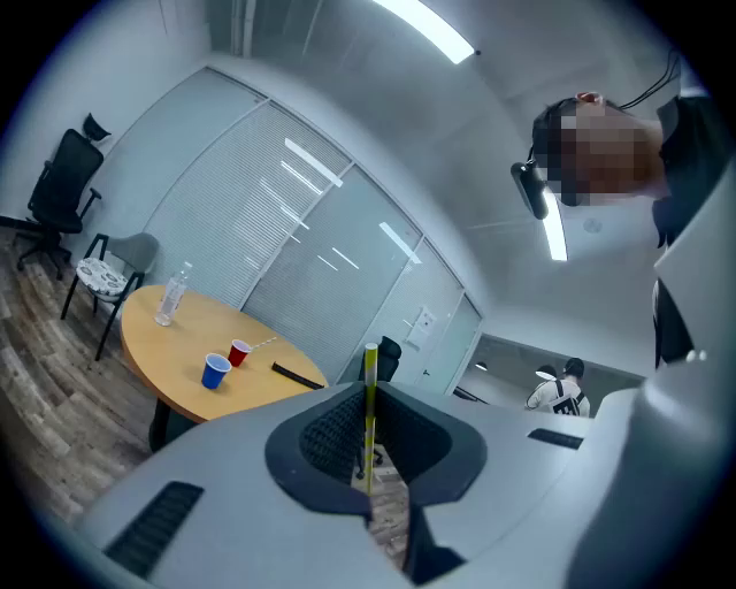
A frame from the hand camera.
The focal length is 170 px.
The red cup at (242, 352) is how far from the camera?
0.515 metres
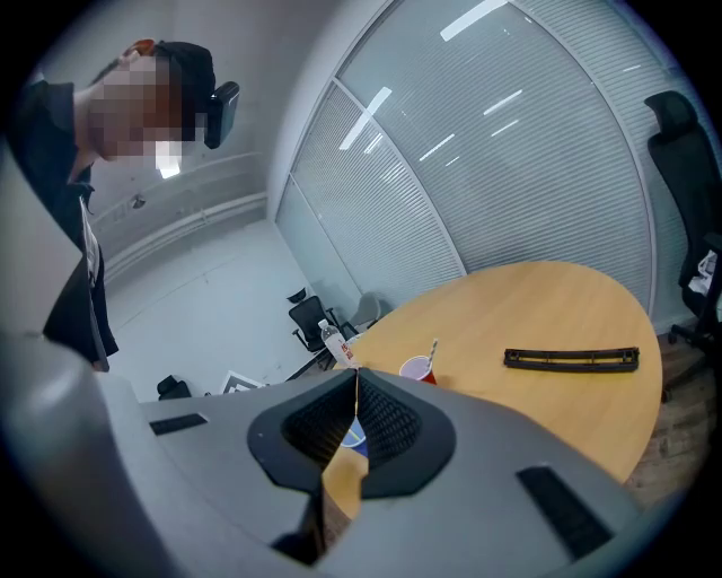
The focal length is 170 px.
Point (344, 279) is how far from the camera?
1.928 metres
